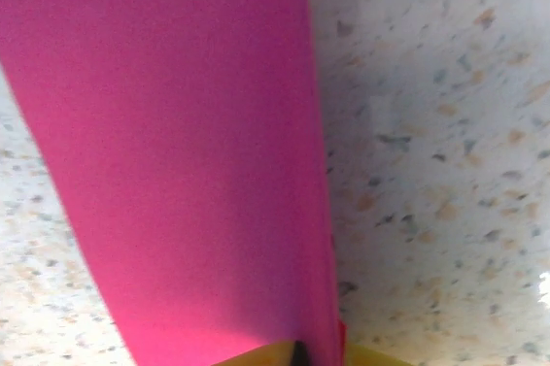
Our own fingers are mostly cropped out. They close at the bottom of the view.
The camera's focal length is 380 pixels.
Input: how far left right up down to get on the pink paper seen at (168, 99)
Options: right 1 inch, down 2 inches | left 1 inch, up 2 inches | right 1 inch, up 2 inches | left 1 inch, down 2 inches
Output: left 1 inch, up 2 inches
